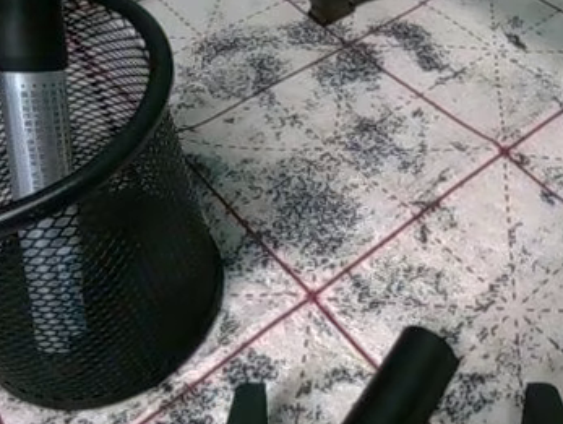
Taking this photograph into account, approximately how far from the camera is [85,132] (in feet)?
0.760

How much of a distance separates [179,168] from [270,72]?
0.129m

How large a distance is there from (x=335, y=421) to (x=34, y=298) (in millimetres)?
94

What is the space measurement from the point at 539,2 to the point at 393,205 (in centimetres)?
15.4

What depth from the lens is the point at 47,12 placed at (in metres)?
0.173

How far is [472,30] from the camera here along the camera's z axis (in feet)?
0.991

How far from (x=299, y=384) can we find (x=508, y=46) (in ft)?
0.625

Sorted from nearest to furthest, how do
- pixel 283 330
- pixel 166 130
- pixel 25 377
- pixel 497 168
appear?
pixel 166 130, pixel 25 377, pixel 283 330, pixel 497 168

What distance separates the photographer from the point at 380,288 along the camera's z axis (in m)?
0.223

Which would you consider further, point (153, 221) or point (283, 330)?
point (283, 330)

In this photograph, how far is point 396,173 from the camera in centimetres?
25.3

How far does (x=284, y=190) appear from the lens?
0.834ft

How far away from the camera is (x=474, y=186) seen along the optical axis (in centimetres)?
24.5

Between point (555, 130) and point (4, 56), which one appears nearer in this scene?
point (4, 56)

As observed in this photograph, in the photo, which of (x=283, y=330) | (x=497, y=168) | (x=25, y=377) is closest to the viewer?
(x=25, y=377)

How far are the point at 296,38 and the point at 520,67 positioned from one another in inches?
4.24

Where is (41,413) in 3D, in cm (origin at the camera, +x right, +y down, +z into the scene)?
(-7.4, 6.3, 21.1)

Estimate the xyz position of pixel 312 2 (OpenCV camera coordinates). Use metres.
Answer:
(0.015, -0.102, 0.311)

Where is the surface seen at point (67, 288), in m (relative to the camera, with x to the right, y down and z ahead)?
(-0.052, 0.019, 0.166)

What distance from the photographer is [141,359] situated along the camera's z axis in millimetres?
200

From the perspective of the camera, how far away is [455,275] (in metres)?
0.223

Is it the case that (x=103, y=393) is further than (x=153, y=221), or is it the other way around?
(x=103, y=393)
